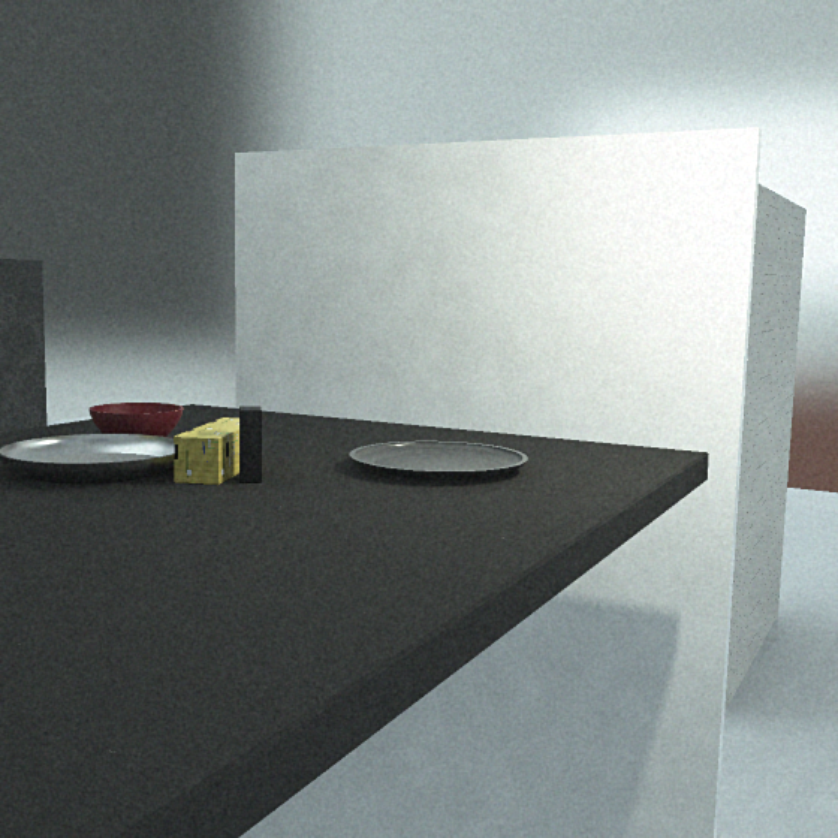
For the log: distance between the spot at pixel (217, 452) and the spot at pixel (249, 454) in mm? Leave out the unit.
25
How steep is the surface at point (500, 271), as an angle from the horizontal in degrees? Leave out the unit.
90
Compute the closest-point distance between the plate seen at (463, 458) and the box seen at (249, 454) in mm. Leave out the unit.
80
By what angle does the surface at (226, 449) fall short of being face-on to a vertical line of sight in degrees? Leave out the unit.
90
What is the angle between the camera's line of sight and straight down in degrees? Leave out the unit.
82
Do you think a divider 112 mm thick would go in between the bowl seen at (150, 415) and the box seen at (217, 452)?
no
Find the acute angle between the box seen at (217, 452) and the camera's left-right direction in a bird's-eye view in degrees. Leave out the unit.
81
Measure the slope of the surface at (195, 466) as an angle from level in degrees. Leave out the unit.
90
